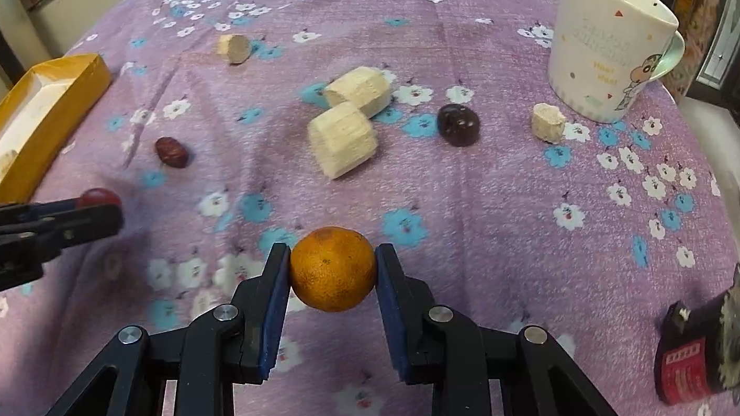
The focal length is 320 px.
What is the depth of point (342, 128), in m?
0.165
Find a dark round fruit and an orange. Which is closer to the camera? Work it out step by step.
Dark round fruit: at (458, 125), depth ~ 17.7 cm
Orange: at (332, 269), depth ~ 10.1 cm
Comparison: 10.1 < 17.7
Closer: orange
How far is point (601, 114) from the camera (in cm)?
17.4
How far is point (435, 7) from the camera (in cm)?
30.1
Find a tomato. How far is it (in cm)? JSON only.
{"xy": [98, 196], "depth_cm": 15.3}
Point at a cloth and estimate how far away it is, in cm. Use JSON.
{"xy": [489, 196], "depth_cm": 16.3}
